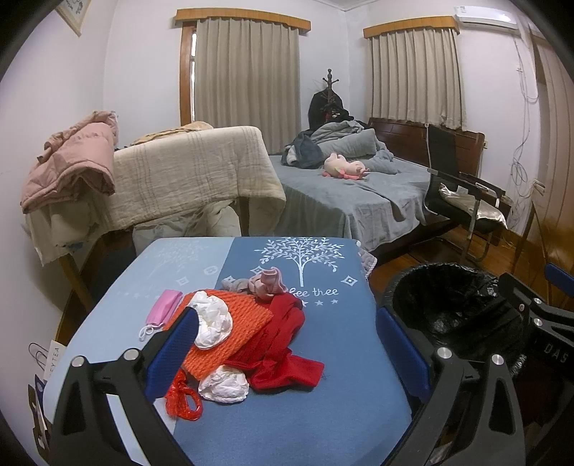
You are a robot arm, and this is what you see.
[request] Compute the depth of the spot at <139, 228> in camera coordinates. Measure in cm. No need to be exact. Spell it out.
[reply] One hundred eighty-five centimetres.
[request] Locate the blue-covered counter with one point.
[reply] <323, 394>
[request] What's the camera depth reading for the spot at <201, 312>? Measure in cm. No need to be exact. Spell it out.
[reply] Twenty-five centimetres.
